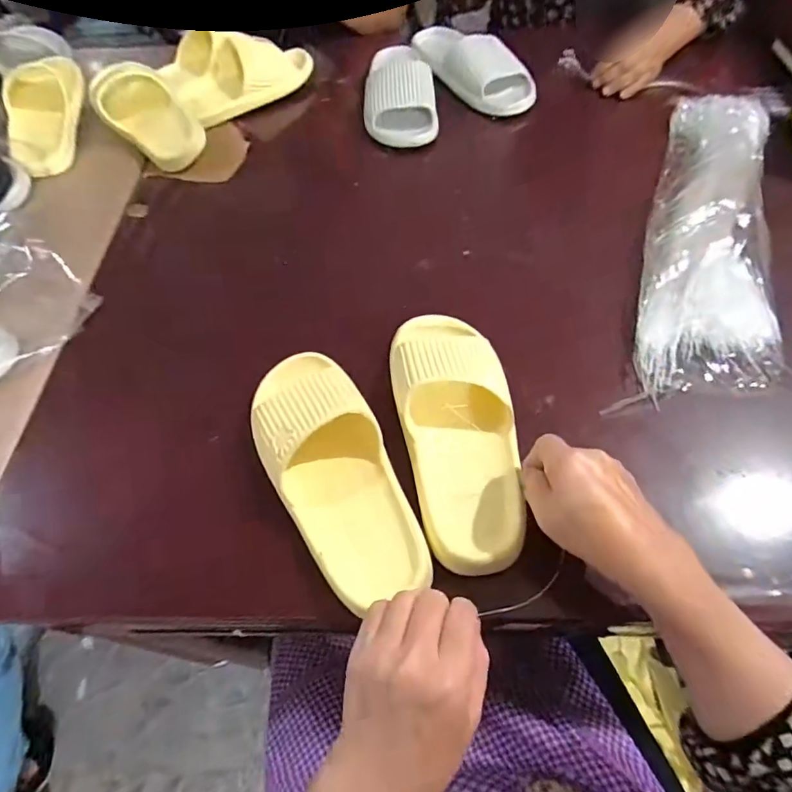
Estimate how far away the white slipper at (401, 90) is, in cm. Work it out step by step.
Edges: (402, 44), (401, 149)
True size parallel to the image plane ≈ 16.3 cm
Size in pixels = √((402 - 401)² + (149 - 44)²) = 105 px
Focal length ≈ 500 px
Distance from the camera = focal length × true size / size in pixels = 500 × 16.3 / 105 = 77.6 cm
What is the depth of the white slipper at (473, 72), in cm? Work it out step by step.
Edges: (435, 26), (523, 113)
True size parallel to the image plane ≈ 19.7 cm
Size in pixels = √((523 - 435)² + (113 - 26)²) = 124 px
Distance from the camera = focal length × true size / size in pixels = 500 × 19.7 / 124 = 79.4 cm
